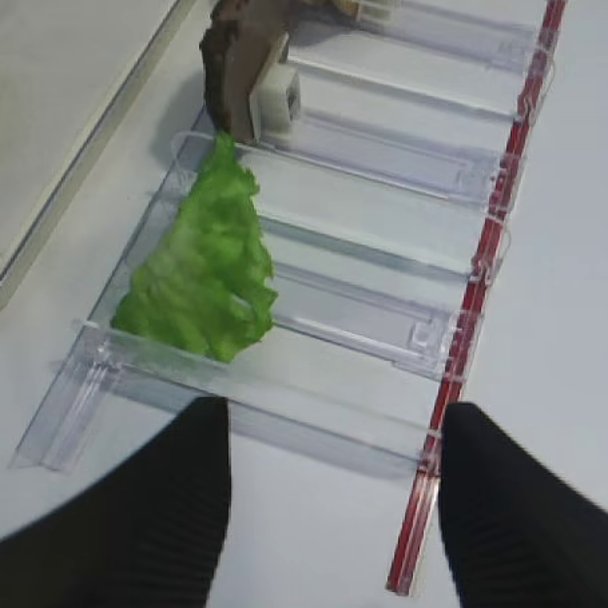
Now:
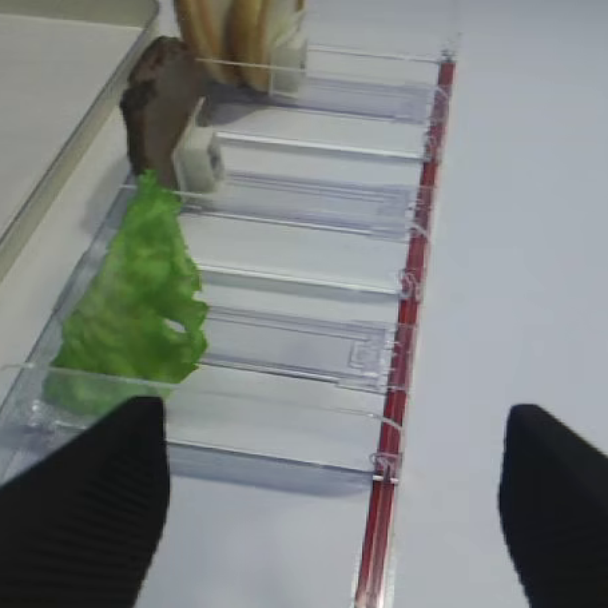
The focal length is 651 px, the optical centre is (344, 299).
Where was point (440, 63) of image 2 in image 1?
[548, 0]
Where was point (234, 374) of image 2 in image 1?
[294, 339]
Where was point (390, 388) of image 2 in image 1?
[447, 376]
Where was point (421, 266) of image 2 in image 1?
[494, 251]
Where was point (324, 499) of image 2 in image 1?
[369, 479]
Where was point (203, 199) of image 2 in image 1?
[278, 139]
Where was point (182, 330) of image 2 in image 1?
[249, 309]
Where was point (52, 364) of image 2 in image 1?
[121, 310]
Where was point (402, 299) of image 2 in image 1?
[471, 282]
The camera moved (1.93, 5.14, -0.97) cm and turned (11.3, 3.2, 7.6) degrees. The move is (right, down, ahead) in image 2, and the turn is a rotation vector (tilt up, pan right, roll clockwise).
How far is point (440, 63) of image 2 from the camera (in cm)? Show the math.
Same point in image 1: (548, 0)
Lens distortion: small
With the camera's turn undone = (548, 0) rotated by (-11.3, -3.2, -7.6) degrees = (467, 127)
Disparity in y = 127 - 63 = 64 px
Pixels from centre = 127 - 299 = -172 px
Depth = (focal length * move down - pixels from centre * move ahead) / disparity = (651 * 5.14 - (-172) * (-0.97)) / 64 = (3346.14 - 166.84) / 64 = 3179.3 / 64 = 49.7 cm
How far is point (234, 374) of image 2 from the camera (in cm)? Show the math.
Same point in image 1: (294, 339)
Lens distortion: small
With the camera's turn undone = (294, 339) rotated by (-11.3, -3.2, -7.6) degrees = (270, 481)
Disparity in y = 481 - 374 = 107 px
Pixels from centre = 481 - 299 = 182 px
Depth = (focal length * move down - pixels from centre * move ahead) / disparity = (651 * 5.14 - 182 * (-0.97)) / 107 = (3346.14 - (-176.54)) / 107 = 3522.68 / 107 = 32.9 cm
